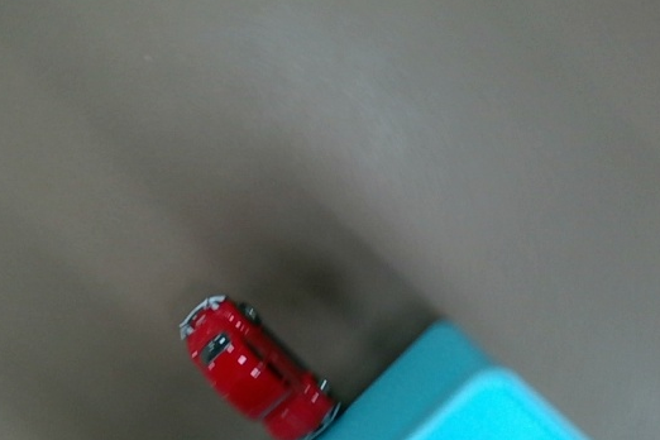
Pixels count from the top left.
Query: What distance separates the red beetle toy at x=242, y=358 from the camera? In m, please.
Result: 0.292
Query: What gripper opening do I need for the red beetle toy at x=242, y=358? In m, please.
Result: 0.050
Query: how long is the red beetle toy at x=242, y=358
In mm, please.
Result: 115
